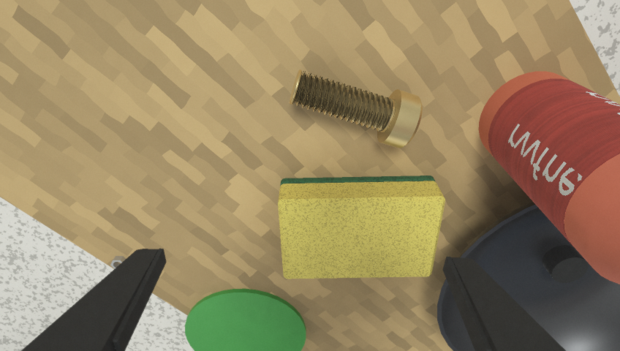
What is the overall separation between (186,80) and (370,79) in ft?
0.35

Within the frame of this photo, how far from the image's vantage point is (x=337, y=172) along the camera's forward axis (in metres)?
0.25

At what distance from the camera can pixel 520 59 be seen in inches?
8.50

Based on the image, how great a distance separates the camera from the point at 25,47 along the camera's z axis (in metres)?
0.21

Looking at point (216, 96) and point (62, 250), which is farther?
point (62, 250)

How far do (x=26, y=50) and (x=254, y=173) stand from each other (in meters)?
0.14

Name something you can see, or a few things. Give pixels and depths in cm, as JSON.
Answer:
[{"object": "coaster", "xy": [245, 322], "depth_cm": 32.1}, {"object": "bottle", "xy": [562, 158], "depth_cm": 16.1}, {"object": "sponge", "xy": [359, 226], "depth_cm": 24.0}, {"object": "bowl", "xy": [531, 285], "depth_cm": 29.9}, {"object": "bolt", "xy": [362, 107], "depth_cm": 20.6}, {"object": "nut", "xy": [116, 260], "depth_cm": 28.4}]

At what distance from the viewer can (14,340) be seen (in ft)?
1.11

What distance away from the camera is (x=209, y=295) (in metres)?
0.31

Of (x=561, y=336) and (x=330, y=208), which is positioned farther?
(x=561, y=336)

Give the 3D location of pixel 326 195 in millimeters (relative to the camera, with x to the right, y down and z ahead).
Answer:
(10, 12, 234)

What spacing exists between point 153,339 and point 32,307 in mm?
101

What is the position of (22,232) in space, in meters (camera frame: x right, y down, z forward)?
(-0.209, 0.041, 0.279)

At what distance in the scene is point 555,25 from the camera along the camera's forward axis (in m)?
0.21

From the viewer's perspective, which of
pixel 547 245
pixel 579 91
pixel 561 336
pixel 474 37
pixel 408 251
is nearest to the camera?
pixel 579 91

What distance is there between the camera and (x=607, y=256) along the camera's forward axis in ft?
0.46

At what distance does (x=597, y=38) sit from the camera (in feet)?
0.69

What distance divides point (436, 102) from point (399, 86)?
25mm
